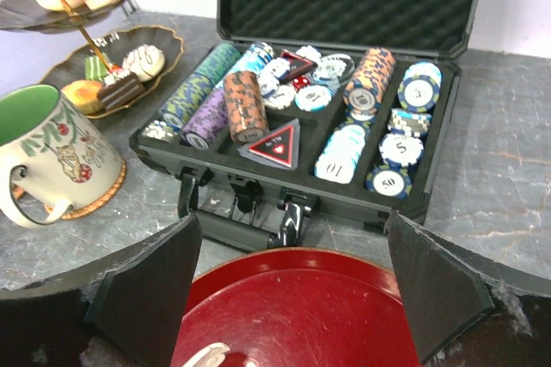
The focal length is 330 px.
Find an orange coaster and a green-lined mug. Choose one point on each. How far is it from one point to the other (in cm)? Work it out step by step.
Orange coaster: at (85, 210), depth ≈ 39.0 cm
Green-lined mug: at (40, 144), depth ≈ 32.2 cm
Gap in the image plane ≈ 7.0 cm
Depth gap = 39.0 − 32.2 = 6.8 cm
Distance = √(gap in the image plane² + depth gap²) = √(7.0² + 6.8²) = 9.8 cm
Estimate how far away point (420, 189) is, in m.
0.277
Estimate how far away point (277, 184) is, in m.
0.305
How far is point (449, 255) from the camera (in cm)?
9.4
